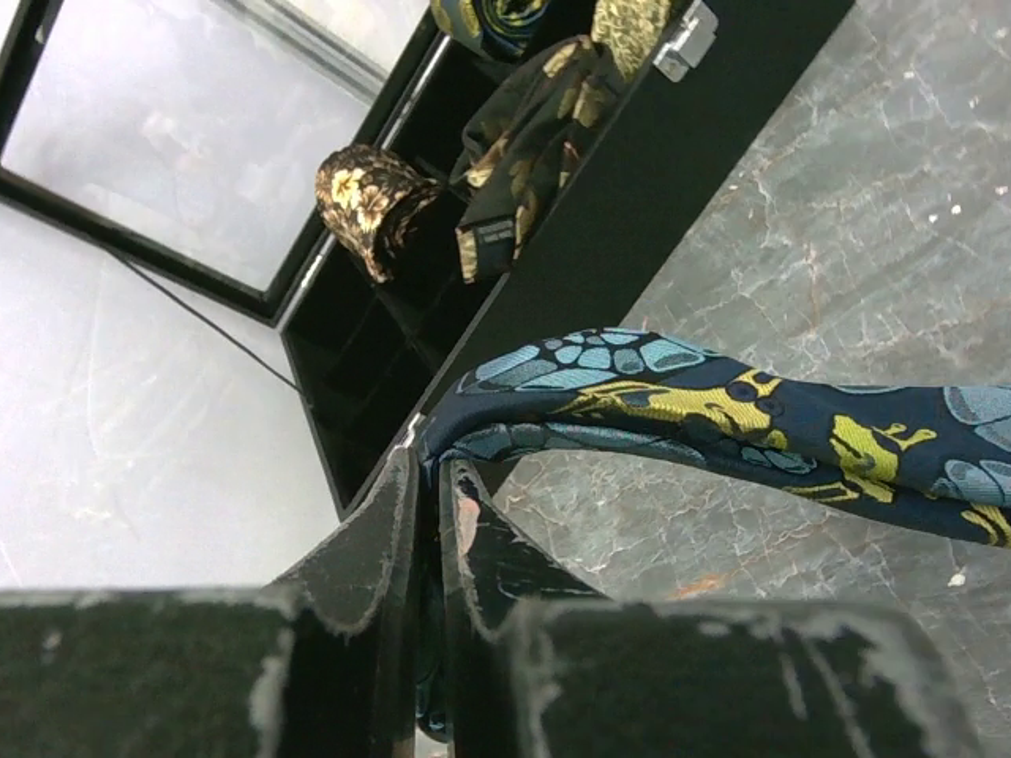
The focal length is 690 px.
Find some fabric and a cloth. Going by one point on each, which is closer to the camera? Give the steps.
Fabric: pixel (528, 135), depth ≈ 30.5 cm
Cloth: pixel (375, 193), depth ≈ 44.0 cm
Compare the depths: 30.5 < 44.0
Closer: fabric
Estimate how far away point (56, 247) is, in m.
0.501
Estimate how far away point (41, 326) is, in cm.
48.1
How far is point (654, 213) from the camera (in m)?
0.334
